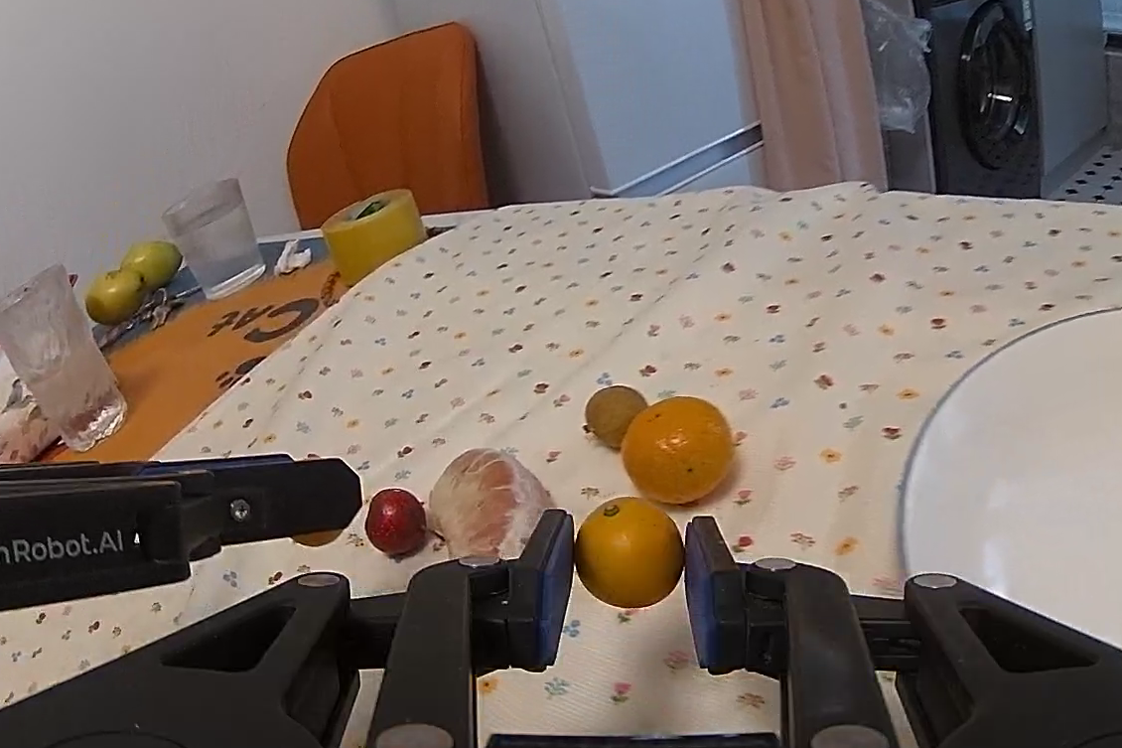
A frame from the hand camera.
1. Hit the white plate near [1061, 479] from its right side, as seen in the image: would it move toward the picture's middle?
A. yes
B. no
A
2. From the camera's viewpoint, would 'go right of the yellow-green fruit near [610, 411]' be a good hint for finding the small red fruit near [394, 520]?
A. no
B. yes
A
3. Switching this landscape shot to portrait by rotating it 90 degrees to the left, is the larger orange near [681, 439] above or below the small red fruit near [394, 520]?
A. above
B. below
A
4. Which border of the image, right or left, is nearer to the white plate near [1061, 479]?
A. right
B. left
A
